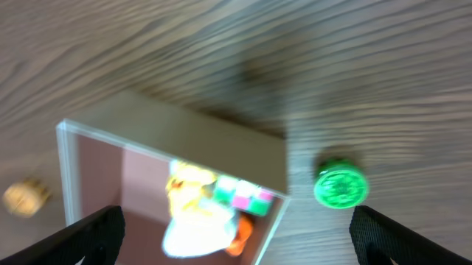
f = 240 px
How about the green disc located at x=341, y=185, does it exceed 3 centimeters across? Yes
How far is the green disc located at x=341, y=185 from me, looking through this camera, in cm? Just the number. 24.4
